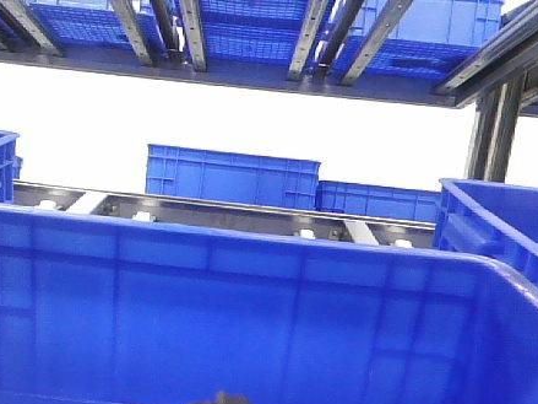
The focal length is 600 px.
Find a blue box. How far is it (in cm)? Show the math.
Pixel: (178, 171)
Edges: (147, 168), (317, 186)
Span in pixels = √((317 − 147)² + (186 − 168)²) = 171 px
Physical span ≈ 42.4 cm
Distance from the camera = focal length × physical span / span in pixels = 600 × 42.4 / 171 = 148.8 cm
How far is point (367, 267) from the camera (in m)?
0.447
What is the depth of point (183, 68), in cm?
206.0
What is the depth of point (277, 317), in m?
0.465
